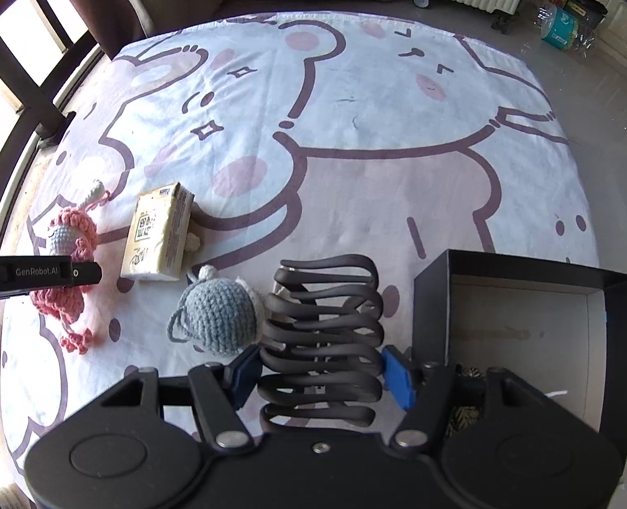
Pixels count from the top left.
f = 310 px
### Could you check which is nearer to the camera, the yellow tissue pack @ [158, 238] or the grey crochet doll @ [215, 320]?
The grey crochet doll

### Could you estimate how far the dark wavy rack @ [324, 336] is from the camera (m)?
0.128 metres

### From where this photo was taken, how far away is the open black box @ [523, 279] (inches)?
7.6 inches

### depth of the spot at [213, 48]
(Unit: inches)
13.5 inches

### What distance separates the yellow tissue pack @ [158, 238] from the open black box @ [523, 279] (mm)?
278 millimetres

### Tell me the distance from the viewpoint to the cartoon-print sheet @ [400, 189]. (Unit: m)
0.251 metres

